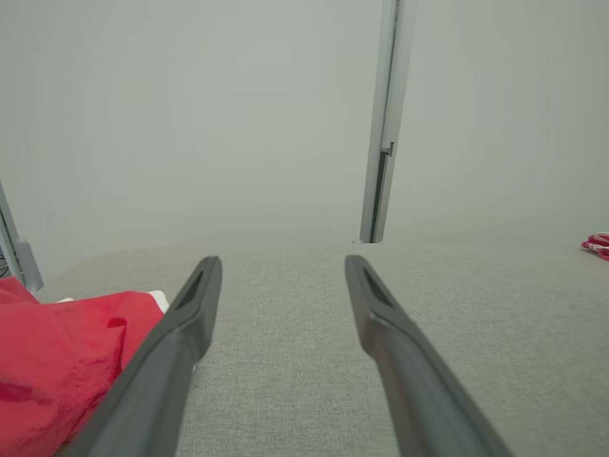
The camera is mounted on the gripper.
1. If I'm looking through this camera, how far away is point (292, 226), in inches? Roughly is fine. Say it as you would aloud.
Thirty-three inches.
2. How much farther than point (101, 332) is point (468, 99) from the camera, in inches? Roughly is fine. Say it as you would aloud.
Twenty-one inches.
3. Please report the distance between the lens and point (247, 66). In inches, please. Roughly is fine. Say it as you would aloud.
Twenty-eight inches.
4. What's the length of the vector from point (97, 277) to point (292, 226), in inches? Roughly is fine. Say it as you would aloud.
Twenty inches.
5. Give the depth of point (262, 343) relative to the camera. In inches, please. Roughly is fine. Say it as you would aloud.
Eleven inches.
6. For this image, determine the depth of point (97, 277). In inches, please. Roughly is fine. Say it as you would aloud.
Sixteen inches.
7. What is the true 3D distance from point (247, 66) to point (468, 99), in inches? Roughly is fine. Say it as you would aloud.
Twenty inches.
